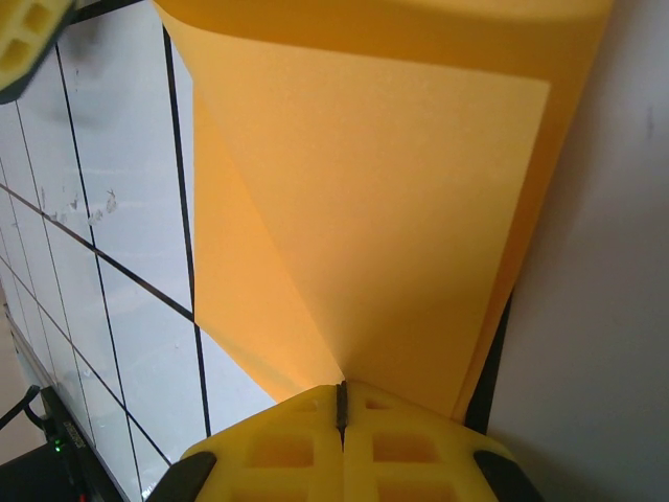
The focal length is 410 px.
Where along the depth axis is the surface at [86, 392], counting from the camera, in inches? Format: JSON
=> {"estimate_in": 12.4}
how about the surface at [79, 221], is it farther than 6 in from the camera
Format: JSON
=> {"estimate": true}
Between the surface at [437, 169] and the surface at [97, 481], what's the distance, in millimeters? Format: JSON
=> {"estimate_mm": 393}
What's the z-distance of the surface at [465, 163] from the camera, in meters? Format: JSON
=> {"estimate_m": 0.060}
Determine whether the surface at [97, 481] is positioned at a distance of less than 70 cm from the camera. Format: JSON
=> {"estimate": true}
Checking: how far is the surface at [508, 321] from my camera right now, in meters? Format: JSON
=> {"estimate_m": 0.064}
